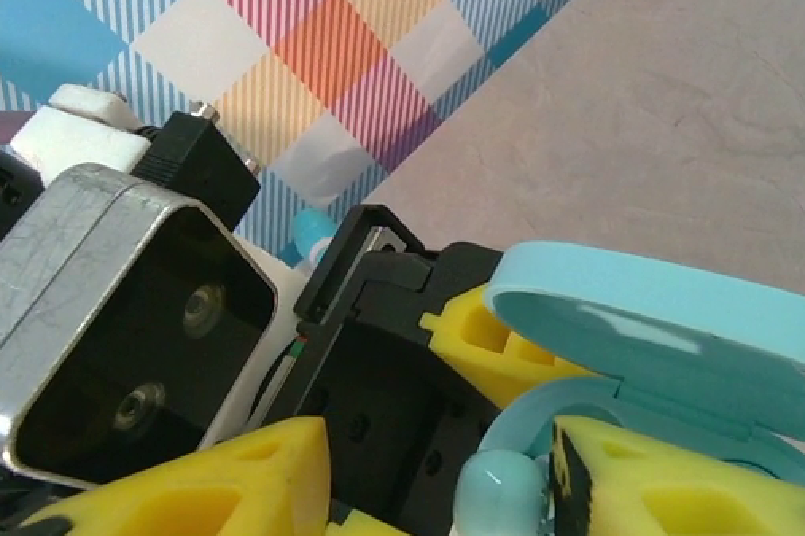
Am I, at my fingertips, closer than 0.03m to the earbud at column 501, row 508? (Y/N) Y.
